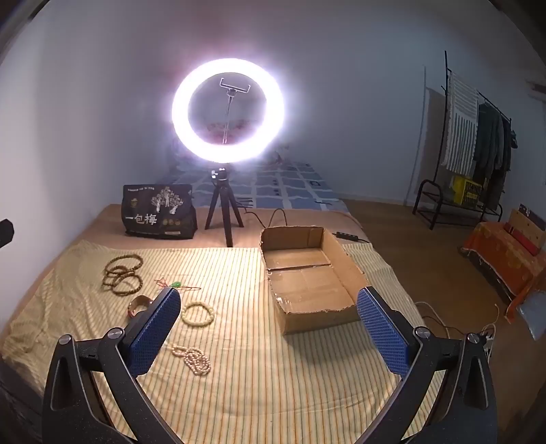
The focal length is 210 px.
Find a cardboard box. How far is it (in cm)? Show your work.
Location: (315, 282)
Endpoints: (269, 283), (356, 264)
Apparent span = sqrt((356 - 269)^2 + (283 - 264)^2) = 89 px
True span ≈ 18.4 cm
Distance from the camera = focal length * true span / apparent span = 210 * 18.4 / 89 = 43.4 cm
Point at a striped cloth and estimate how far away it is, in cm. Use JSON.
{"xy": [319, 386], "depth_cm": 23.5}
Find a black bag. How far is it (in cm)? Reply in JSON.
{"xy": [162, 211], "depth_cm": 54.0}
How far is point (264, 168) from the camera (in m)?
1.32
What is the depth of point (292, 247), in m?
0.54
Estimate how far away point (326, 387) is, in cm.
23.2
